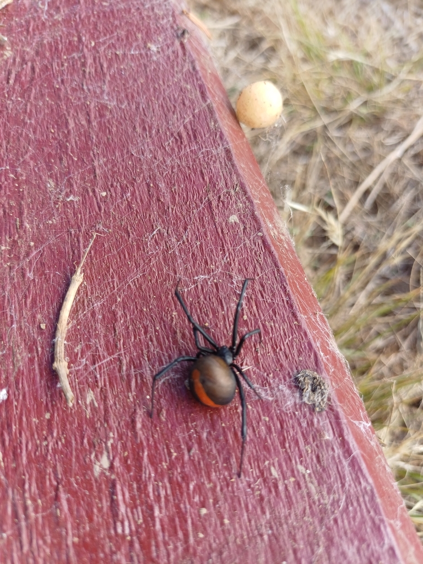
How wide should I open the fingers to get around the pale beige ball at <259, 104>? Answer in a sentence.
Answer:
It's about 1.0 centimetres across.
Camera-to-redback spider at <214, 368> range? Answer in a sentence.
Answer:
It's about 7.7 centimetres away.
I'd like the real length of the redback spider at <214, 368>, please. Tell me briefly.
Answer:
Somewhere around 3.0 centimetres.
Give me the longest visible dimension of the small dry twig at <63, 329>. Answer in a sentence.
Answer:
It's 2.8 centimetres long.
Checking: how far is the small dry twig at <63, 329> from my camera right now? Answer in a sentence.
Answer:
I'd estimate 8.4 centimetres.
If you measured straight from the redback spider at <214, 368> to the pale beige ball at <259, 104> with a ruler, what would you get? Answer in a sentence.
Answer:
I get 6.0 centimetres.
